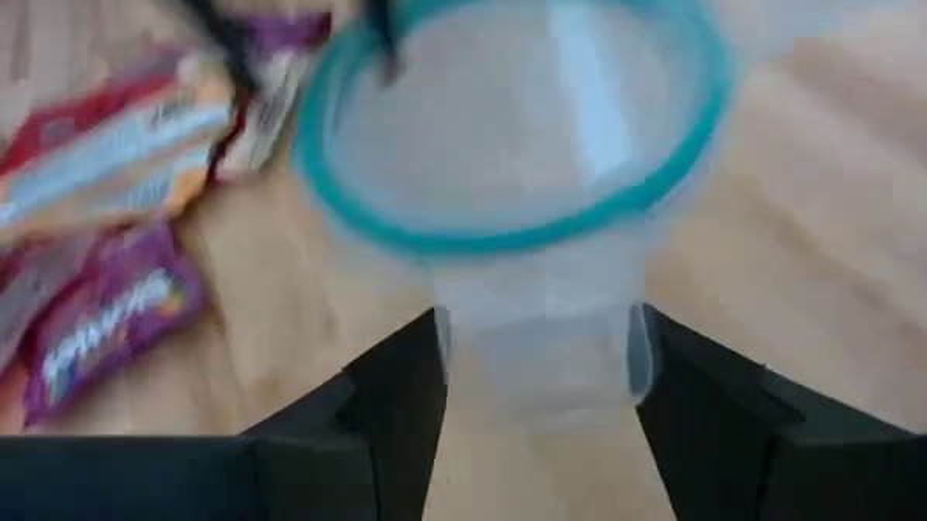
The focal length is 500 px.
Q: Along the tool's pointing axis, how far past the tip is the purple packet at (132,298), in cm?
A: 9.5 cm
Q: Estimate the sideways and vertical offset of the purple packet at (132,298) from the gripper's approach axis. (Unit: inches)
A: 6.5 in to the left / 1.6 in down
